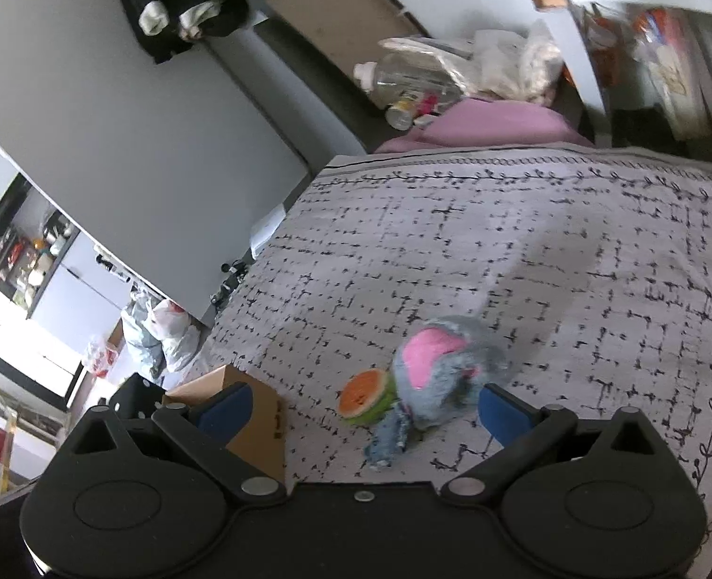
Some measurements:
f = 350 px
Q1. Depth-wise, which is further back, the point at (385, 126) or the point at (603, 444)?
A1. point at (385, 126)

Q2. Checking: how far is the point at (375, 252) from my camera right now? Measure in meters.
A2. 0.466

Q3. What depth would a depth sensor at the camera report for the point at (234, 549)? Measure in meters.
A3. 0.039

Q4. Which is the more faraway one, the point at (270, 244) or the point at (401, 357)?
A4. point at (270, 244)

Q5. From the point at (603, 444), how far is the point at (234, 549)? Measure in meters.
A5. 0.076

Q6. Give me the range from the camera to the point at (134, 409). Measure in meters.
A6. 1.118

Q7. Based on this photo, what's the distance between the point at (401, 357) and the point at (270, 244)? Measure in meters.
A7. 0.426

